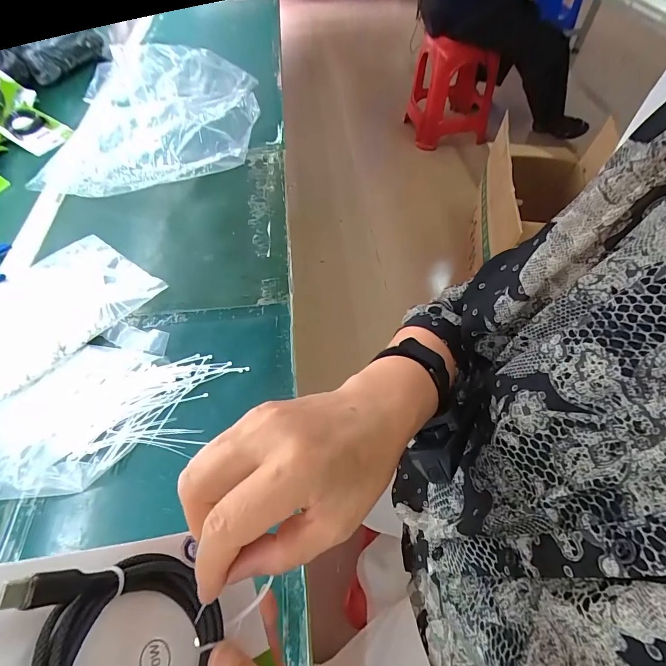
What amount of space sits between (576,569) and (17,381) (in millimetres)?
573

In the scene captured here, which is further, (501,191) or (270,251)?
(501,191)

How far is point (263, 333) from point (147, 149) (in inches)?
17.28

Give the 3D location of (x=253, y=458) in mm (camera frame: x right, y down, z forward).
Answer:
(-36, 58, 168)

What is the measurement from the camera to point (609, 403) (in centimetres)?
19.4

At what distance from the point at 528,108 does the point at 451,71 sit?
0.62 meters

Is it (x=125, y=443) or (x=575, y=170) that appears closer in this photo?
(x=125, y=443)

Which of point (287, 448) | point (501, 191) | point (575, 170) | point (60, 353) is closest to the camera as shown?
point (287, 448)

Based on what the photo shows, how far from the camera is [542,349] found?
235mm

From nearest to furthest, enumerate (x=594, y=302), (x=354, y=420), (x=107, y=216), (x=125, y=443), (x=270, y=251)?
(x=354, y=420)
(x=594, y=302)
(x=125, y=443)
(x=270, y=251)
(x=107, y=216)

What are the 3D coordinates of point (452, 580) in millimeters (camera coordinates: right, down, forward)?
(101, 209, 308)

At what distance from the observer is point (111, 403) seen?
16.72 inches

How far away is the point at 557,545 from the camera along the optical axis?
0.694 feet

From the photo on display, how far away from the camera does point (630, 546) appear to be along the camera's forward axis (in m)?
0.18

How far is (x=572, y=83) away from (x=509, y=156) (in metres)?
1.38

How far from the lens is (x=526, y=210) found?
1403 mm

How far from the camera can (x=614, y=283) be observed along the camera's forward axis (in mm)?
208

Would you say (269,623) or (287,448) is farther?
(269,623)

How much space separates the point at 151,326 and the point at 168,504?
9.29 inches

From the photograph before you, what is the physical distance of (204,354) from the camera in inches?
18.29

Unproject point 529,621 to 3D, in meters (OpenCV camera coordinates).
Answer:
(0.123, 0.180, 0.228)

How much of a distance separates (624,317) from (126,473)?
0.45m

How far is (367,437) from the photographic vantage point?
0.19 m
